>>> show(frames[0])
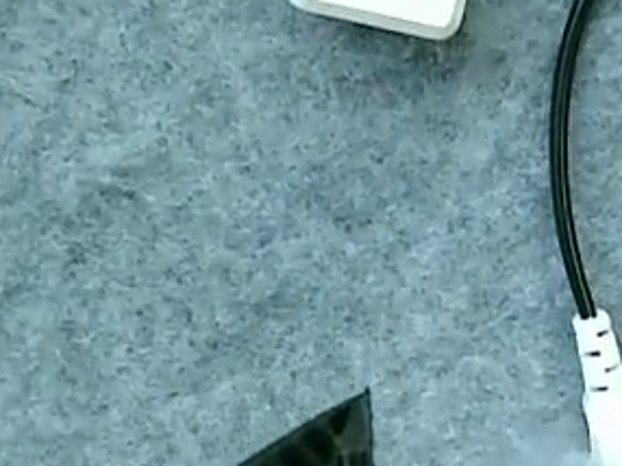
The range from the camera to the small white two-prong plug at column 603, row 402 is 193 millimeters.
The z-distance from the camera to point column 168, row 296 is 207 millimeters.
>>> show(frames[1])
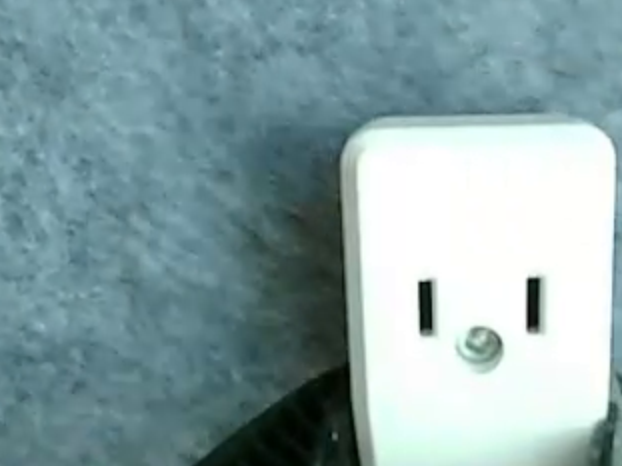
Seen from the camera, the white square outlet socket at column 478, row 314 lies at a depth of 105 millimeters.
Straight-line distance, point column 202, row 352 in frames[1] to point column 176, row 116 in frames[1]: 33 millimeters.
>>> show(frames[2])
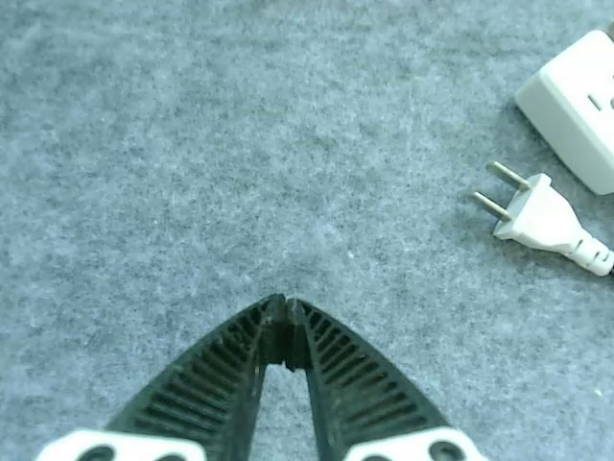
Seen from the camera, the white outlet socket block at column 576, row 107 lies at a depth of 138 millimeters.
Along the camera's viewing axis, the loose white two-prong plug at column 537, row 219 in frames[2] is 140 millimeters out.
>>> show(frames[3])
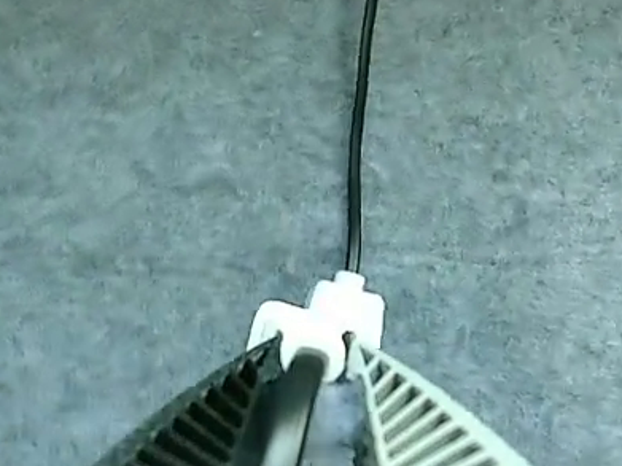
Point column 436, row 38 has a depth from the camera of 314 millimeters.
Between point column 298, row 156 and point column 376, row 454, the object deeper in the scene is point column 298, row 156.
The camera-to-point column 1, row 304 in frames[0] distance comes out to 213 millimeters.
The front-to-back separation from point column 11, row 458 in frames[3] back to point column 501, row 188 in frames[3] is 54 millimeters.
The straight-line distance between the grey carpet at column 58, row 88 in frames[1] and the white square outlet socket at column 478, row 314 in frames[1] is 61 millimeters.
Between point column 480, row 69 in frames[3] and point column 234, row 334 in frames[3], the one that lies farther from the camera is point column 480, row 69 in frames[3].
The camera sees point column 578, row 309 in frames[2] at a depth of 148 millimeters.
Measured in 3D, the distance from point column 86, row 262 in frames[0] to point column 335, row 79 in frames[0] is 65 millimeters.
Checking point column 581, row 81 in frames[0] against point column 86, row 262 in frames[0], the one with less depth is point column 581, row 81 in frames[0].
